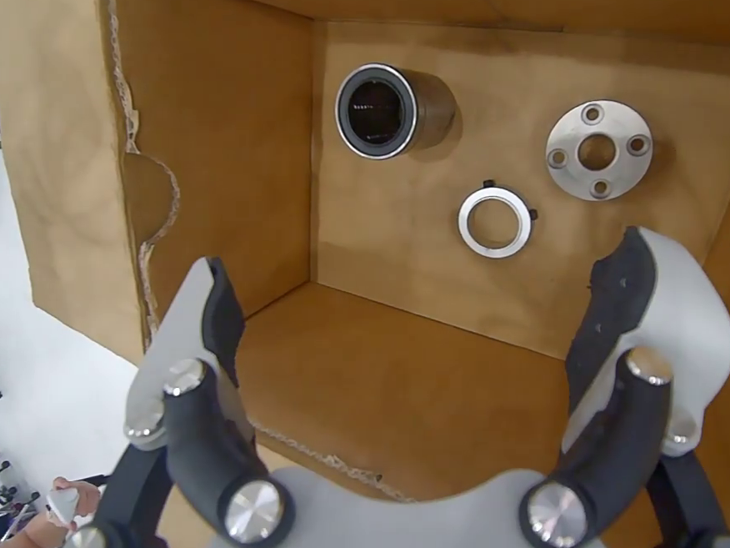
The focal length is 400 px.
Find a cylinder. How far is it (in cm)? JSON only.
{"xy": [389, 112], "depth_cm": 23.8}
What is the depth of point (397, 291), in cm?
33.0
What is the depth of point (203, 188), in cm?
23.5
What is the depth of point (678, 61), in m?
0.210
